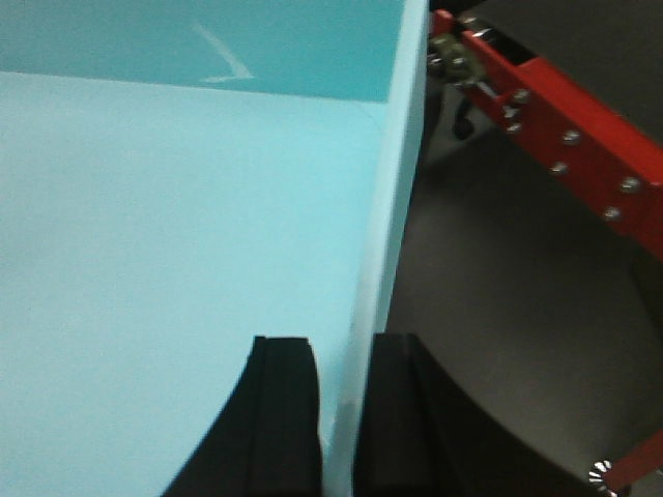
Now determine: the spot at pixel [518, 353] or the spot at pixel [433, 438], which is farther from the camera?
spot at pixel [518, 353]

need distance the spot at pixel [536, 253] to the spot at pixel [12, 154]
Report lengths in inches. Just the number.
51.7

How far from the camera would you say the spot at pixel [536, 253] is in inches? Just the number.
53.1

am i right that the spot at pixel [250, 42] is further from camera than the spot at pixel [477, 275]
no

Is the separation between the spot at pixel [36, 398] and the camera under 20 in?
yes

